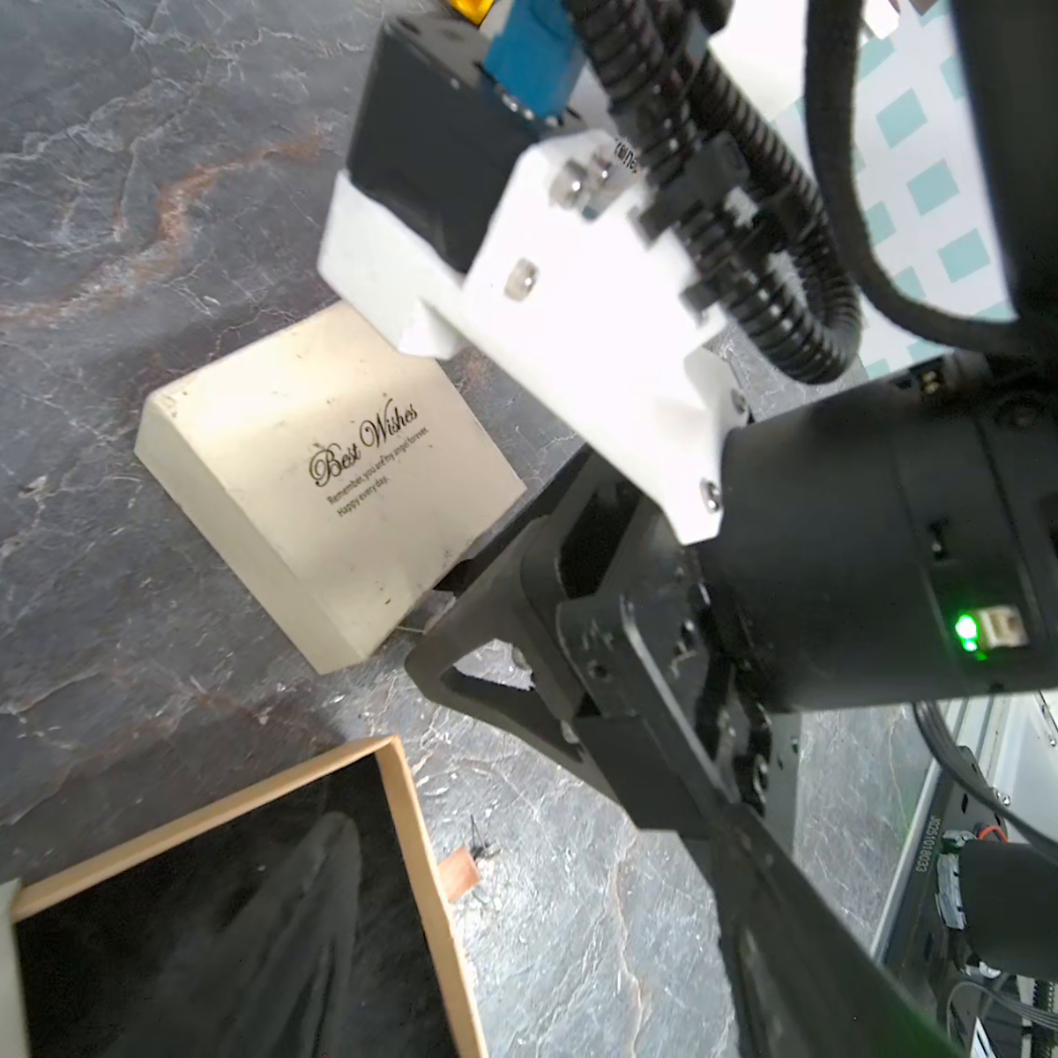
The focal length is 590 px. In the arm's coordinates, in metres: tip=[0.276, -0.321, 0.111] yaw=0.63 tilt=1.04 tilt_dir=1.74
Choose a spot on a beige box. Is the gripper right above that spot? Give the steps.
Beige box: pixel (322, 453)
Going straight down, the gripper lands at: (326, 825)
Error right in the image: about -0.026 m
Error up in the image: about 0.087 m
Image right, in the arm's axes = (cos(yaw), sin(yaw)) = (cos(0.63), sin(0.63)) = (0.808, 0.589)
Image up, in the arm's axes = (-sin(yaw), cos(yaw)) = (-0.589, 0.808)
Move = error right * image right + error up * image up = -0.026 * (0.808, 0.589) + 0.087 * (-0.589, 0.808) = (-0.072, 0.055) m
Goal = tip + move = (0.276, -0.321) + (-0.072, 0.055) = (0.204, -0.266) m
Distance to move = sqrt((-0.072)^2 + 0.055^2) = 0.091 m
Lined up (within 0.02 m)? 0.091 >= 0.02, so no
